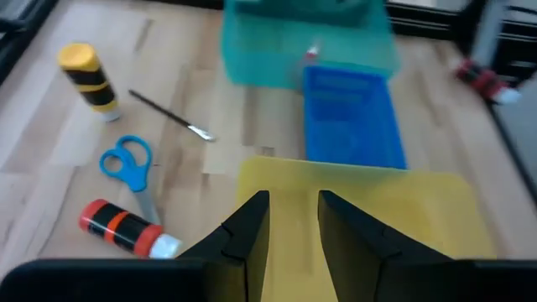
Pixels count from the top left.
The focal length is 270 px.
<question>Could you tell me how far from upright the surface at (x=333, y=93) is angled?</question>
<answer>About 10°.</answer>
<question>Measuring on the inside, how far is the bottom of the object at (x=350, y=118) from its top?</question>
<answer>About 0.057 m.</answer>
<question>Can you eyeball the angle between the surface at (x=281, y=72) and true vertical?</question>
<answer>About 1°.</answer>
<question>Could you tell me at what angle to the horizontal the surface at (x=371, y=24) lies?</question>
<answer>About 85°.</answer>
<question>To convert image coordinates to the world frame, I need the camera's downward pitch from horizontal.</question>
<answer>About 59°.</answer>
